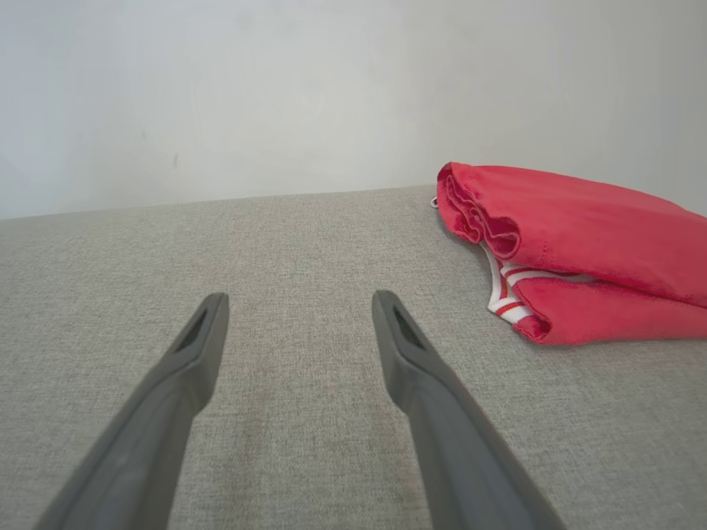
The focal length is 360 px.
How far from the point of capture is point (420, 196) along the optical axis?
1.158 ft

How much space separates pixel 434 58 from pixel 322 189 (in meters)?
0.206

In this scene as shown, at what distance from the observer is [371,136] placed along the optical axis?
49.2 cm

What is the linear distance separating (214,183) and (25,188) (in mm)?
274

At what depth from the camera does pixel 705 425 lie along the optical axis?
0.497 ft

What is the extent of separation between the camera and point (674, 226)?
23.1cm

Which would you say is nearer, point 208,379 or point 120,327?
point 208,379

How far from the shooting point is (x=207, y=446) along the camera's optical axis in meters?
0.129

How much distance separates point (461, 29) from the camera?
0.445 m

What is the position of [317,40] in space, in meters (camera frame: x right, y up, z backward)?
(-0.043, 0.260, -0.431)

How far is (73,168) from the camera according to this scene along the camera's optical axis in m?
0.462

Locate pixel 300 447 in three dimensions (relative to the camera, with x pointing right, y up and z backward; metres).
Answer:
(-0.020, -0.069, -0.131)

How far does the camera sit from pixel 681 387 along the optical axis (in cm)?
16.8

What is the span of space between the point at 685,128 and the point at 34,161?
89.2cm

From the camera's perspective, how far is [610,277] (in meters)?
0.193

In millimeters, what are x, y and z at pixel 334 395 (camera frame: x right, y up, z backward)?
(-8, -56, -151)

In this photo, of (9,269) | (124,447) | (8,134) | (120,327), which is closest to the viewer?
(124,447)

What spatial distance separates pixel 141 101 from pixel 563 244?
483 mm

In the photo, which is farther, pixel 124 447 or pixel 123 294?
pixel 123 294

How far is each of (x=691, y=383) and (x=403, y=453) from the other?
140 millimetres

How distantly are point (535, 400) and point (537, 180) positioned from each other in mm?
193

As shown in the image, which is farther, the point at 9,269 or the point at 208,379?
the point at 9,269

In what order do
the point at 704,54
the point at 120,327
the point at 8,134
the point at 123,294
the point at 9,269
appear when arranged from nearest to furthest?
the point at 120,327, the point at 123,294, the point at 9,269, the point at 8,134, the point at 704,54
